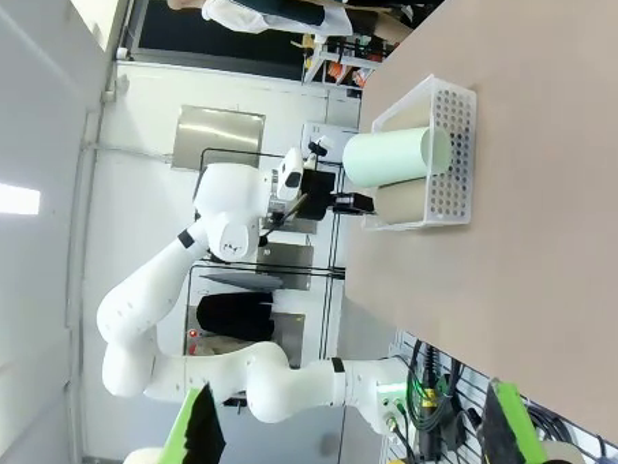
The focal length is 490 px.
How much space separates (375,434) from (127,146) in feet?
10.337

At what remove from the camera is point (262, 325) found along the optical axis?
13.984 feet

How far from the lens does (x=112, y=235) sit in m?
4.149

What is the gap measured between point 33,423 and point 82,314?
3.944ft

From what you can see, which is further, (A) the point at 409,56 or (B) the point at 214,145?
(B) the point at 214,145

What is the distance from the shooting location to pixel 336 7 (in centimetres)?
228.0

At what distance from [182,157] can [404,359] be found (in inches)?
139.41

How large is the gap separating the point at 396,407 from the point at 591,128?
83.1cm

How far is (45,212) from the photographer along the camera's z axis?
10.442ft

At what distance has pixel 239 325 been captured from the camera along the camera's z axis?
166.40 inches

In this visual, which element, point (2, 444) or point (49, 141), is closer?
point (2, 444)

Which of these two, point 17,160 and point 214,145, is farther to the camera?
point 214,145

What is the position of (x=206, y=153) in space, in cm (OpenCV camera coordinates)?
(-90.9, -69.4, 431.5)

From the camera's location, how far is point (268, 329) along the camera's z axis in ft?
14.012

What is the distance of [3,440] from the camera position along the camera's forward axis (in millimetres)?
2467

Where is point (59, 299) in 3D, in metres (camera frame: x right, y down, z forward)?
(-1.985, 0.514, 3.583)

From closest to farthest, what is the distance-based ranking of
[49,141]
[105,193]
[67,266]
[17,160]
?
[17,160]
[49,141]
[67,266]
[105,193]

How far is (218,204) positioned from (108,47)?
3.801 meters

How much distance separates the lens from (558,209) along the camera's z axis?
46.5 cm

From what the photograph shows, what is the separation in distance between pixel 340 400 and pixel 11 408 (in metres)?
2.616

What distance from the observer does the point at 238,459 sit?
3.994 metres

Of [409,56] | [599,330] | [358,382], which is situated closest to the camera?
[599,330]

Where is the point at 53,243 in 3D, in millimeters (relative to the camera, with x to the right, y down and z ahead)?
(-1915, 72, 3398)
